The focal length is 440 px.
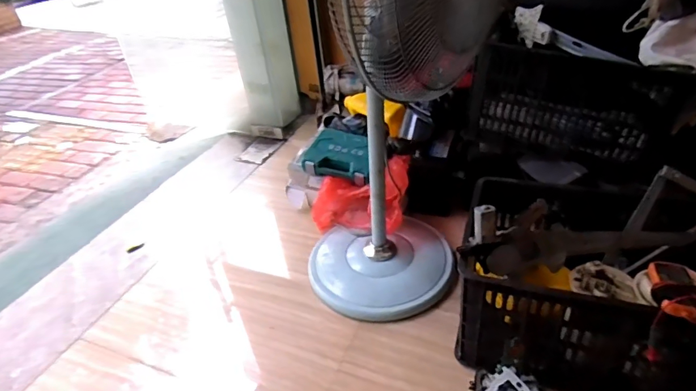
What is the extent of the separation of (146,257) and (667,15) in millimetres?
1549

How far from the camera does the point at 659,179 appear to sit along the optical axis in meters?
0.857

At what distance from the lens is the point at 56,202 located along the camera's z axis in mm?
2128

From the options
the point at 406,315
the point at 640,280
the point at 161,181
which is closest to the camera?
the point at 640,280

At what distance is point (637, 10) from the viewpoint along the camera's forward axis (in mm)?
1021

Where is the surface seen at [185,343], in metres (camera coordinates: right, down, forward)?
(-0.430, 0.391, 1.170)

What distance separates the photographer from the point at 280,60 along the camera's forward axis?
1947 mm

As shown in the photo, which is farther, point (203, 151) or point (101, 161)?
point (101, 161)

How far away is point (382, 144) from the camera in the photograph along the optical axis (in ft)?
3.370

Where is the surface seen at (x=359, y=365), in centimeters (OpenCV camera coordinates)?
(2.5, 38.5, 100.2)

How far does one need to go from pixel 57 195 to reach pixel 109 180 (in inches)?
10.82

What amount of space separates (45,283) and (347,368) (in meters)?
1.010

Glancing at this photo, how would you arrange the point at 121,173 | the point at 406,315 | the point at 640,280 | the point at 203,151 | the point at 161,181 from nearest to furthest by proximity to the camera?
the point at 640,280 → the point at 406,315 → the point at 161,181 → the point at 203,151 → the point at 121,173

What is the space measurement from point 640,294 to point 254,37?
5.420ft

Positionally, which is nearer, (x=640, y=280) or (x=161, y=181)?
(x=640, y=280)

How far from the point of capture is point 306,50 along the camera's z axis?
6.417 feet

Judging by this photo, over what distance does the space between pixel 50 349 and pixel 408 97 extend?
1.121 meters

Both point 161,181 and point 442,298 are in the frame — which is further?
point 161,181

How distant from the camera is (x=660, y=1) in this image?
100.5 cm

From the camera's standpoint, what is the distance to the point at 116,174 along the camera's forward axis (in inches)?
87.08

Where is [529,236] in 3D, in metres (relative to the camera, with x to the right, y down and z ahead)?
(0.355, 0.079, 0.867)

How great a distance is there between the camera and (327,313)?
1121mm

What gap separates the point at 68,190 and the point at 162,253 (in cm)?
112.7
